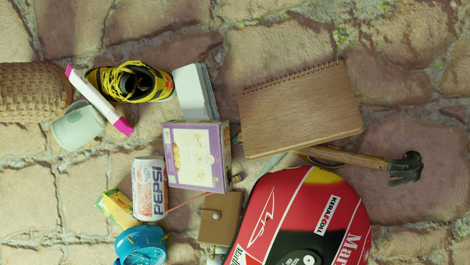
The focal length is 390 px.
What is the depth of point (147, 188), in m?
0.830
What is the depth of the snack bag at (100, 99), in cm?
86.5
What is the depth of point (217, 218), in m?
0.825
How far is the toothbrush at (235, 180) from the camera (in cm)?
84.3
